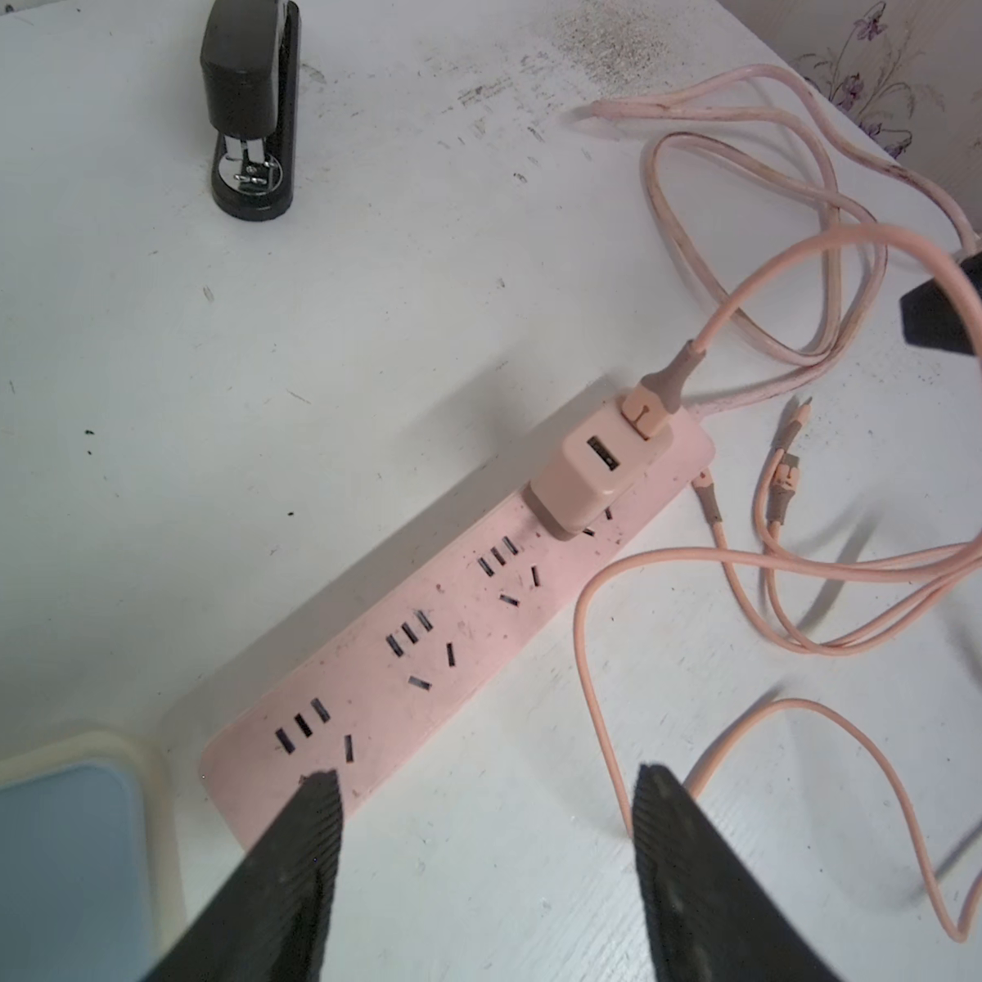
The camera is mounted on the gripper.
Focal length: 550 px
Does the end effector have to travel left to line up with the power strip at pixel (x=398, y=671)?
yep
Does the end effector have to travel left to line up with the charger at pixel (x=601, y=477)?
nope
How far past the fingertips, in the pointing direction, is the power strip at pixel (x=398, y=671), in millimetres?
76 millimetres
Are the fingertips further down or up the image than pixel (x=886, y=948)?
up
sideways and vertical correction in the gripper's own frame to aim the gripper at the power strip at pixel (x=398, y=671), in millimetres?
left by 32 millimetres and down by 48 millimetres
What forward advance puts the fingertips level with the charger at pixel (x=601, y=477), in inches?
3.8 inches
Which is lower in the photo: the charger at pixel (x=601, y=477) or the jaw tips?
the jaw tips
